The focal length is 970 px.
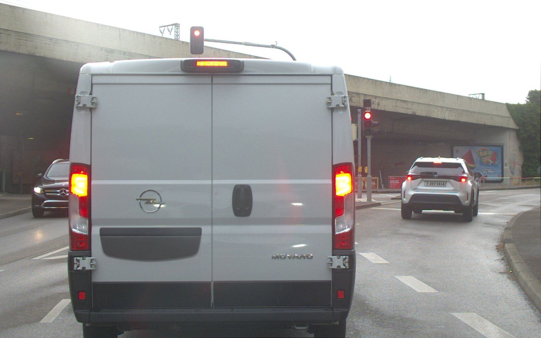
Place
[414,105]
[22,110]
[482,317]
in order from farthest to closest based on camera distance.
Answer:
1. [414,105]
2. [22,110]
3. [482,317]

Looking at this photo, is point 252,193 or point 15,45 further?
point 15,45

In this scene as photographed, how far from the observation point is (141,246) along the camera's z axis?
21.9ft

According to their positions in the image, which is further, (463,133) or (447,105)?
(463,133)

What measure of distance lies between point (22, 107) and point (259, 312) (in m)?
45.7

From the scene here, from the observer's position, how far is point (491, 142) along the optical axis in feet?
235

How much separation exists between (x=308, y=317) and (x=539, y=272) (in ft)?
20.8

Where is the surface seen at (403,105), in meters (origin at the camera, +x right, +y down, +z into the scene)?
(8.13, -3.61, 58.35)

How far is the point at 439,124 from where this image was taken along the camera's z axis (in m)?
67.0

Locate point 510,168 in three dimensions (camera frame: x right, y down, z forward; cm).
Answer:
(1794, 17, 7157)

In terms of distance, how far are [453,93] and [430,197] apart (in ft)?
135

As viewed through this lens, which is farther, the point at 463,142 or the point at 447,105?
the point at 463,142

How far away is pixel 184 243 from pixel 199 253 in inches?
5.2

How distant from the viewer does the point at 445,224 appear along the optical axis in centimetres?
2205

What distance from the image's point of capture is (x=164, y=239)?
6.60 meters

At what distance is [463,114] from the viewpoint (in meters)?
64.5

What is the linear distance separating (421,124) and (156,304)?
5991 cm

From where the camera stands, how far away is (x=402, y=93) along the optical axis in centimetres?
5824

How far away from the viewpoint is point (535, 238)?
55.8ft

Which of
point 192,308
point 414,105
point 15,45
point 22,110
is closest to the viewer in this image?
point 192,308

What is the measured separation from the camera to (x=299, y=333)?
22.3 ft

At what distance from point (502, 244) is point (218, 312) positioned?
1153 centimetres

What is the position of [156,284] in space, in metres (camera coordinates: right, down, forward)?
(-0.77, 0.81, 6.64)
